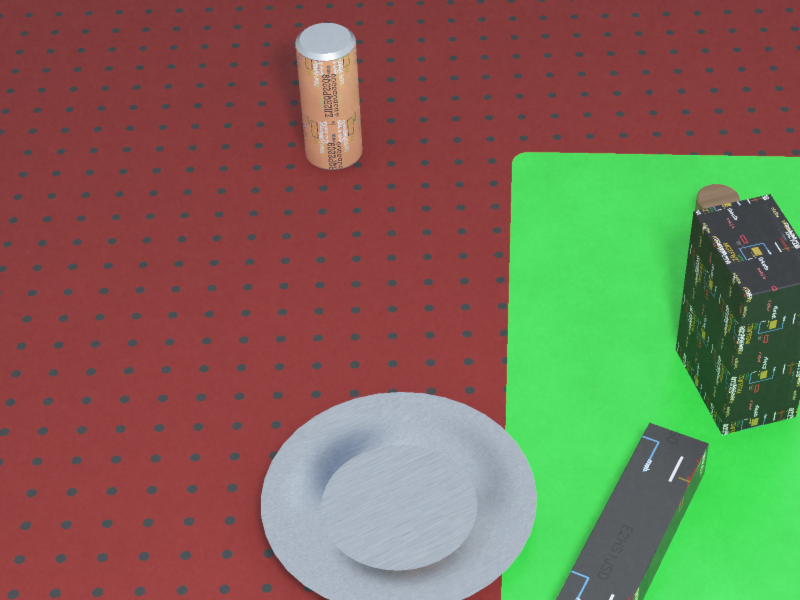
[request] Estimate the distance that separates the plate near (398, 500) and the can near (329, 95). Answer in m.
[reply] Approx. 0.40 metres
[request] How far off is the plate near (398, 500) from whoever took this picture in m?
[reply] Approx. 1.27 metres
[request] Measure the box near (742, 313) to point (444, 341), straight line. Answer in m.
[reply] Approx. 0.28 metres
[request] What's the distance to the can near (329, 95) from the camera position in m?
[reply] Approx. 1.48 metres
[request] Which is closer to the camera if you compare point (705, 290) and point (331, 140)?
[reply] Point (705, 290)
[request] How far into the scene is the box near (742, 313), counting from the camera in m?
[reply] Approx. 1.21 metres
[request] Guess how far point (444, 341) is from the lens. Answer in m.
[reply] Approx. 1.39 metres
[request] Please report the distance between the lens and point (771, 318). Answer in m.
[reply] Approx. 1.23 metres
